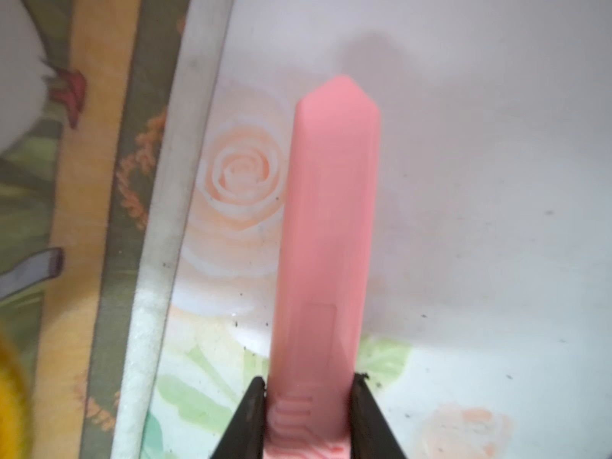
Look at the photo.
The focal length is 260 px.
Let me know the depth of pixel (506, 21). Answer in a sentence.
The distance from the camera to pixel (506, 21) is 3.6 in.
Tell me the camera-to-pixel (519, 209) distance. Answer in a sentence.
The camera sees pixel (519, 209) at a depth of 4.0 in.
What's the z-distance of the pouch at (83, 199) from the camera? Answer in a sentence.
In this image, the depth of the pouch at (83, 199) is roughly 3.6 in.
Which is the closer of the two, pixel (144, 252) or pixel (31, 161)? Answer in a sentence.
Of the two, pixel (144, 252) and pixel (31, 161), the one nearest the camera is pixel (31, 161).
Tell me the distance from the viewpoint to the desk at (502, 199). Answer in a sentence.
The estimated depth of the desk at (502, 199) from the camera is 4.0 in.
